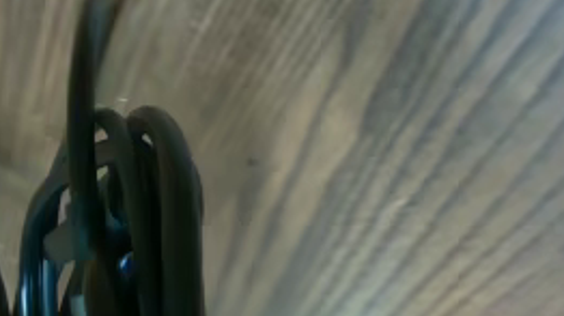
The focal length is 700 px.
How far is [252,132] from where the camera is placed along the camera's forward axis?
21.3cm

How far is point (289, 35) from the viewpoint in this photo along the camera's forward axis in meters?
0.19

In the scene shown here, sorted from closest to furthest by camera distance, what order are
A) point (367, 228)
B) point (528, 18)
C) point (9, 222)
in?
point (528, 18), point (367, 228), point (9, 222)

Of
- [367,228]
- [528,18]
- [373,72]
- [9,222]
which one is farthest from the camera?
[9,222]

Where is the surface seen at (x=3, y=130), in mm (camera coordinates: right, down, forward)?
(-103, -11, 248)

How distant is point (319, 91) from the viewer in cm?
19.6

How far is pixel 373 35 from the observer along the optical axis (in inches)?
7.10

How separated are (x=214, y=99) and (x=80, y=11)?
47mm

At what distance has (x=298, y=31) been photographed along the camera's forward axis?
18.5cm

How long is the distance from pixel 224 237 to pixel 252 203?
0.93 inches

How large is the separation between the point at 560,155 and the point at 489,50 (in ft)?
0.12

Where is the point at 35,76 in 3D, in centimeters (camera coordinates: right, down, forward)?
(-8.2, -2.7, 22.5)

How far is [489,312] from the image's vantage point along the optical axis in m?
0.23

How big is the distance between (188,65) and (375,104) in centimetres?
5.4

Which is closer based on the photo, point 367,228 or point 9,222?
point 367,228

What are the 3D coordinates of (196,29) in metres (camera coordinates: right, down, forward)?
(-0.024, -0.036, 0.194)

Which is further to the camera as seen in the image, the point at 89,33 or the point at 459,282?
the point at 459,282

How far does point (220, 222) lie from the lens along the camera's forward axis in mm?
245

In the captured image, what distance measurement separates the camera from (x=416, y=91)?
0.19m

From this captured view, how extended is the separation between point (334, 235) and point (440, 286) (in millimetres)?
37

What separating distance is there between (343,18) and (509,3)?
0.04 metres

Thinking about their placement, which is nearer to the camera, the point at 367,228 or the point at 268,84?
the point at 268,84

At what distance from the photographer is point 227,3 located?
186 mm
